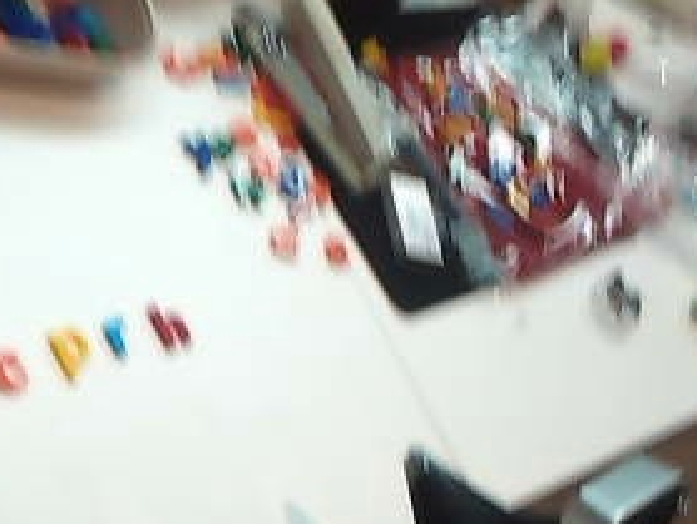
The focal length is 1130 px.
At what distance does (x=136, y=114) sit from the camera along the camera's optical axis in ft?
2.66

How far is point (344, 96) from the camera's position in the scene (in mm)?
892

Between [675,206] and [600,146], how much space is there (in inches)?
4.18

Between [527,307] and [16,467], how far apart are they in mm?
498

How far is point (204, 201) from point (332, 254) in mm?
109

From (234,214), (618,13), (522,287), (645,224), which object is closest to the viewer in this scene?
(234,214)

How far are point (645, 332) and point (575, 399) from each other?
14.6 cm

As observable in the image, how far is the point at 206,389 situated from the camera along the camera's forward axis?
71.7 centimetres

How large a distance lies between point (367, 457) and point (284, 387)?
75mm

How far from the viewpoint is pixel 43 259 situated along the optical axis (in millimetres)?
691

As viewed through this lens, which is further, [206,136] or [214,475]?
[206,136]

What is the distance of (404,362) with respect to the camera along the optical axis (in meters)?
0.84

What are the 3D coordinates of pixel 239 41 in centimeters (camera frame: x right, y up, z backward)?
(-8.7, 17.2, -91.9)

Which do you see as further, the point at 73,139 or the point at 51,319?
the point at 73,139

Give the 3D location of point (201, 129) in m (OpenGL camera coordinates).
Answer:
(-0.107, 0.097, -0.843)

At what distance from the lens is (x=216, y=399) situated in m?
0.72

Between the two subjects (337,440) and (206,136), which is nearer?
(337,440)

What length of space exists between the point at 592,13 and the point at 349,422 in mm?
659

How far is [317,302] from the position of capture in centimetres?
82.1

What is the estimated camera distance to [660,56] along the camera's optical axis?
1282 millimetres

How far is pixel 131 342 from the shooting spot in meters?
0.70

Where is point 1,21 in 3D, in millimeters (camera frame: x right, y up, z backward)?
(-230, 160, -756)

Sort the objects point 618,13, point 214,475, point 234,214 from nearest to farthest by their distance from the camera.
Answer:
point 214,475 < point 234,214 < point 618,13
